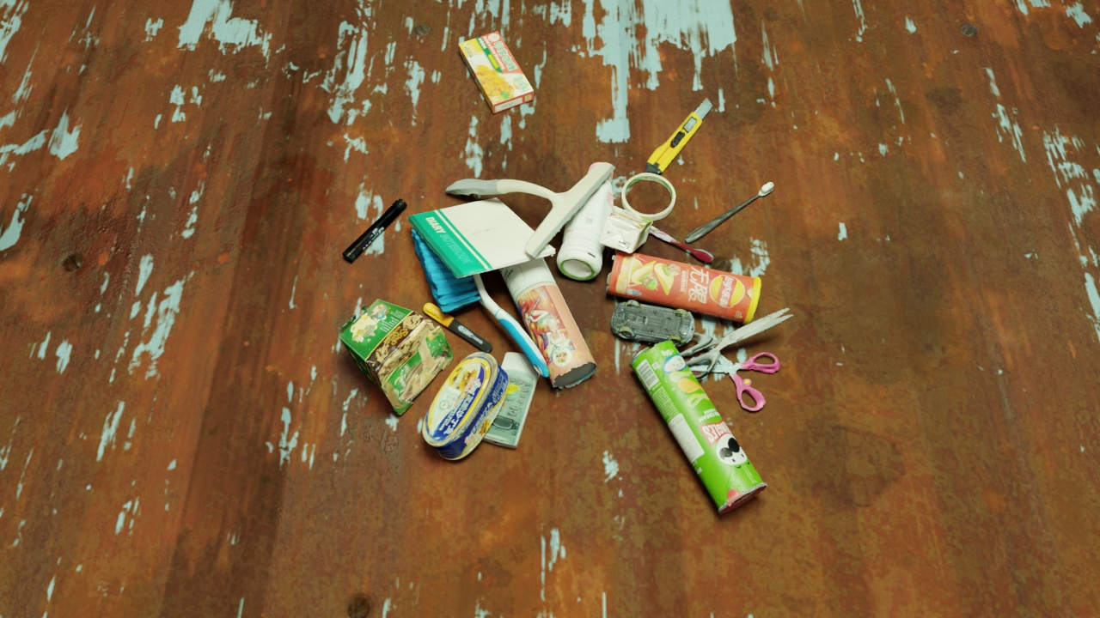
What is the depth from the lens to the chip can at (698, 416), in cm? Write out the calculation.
Opposite edges: (651, 347), (745, 503)
True span across the view ≈ 24.5 cm
Span in pixels = √((745 − 651)² + (503 − 347)²) = 182 px
Focal length ≈ 790 px
Depth = focal length × true span / span in pixels = 790 × 24.5 / 182 = 106.3 cm
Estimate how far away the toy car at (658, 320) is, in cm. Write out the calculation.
Opposite edges: (611, 317), (694, 332)
True span across the view ≈ 12.3 cm
Span in pixels = √((694 − 611)² + (332 − 317)²) = 84 px
Depth = focal length × true span / span in pixels = 790 × 12.3 / 84 = 115.7 cm
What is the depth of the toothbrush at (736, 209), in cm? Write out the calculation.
Opposite edges: (685, 242), (774, 184)
True span across the view ≈ 16.9 cm
Span in pixels = √((774 − 685)² + (242 − 184)²) = 106 px
Depth = focal length × true span / span in pixels = 790 × 16.9 / 106 = 126.0 cm
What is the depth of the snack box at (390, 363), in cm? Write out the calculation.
Opposite edges: (363, 308), (426, 387)
True span across the view ≈ 14.0 cm
Span in pixels = √((426 − 363)² + (387 − 308)²) = 101 px
Depth = focal length × true span / span in pixels = 790 × 14.0 / 101 = 109.5 cm
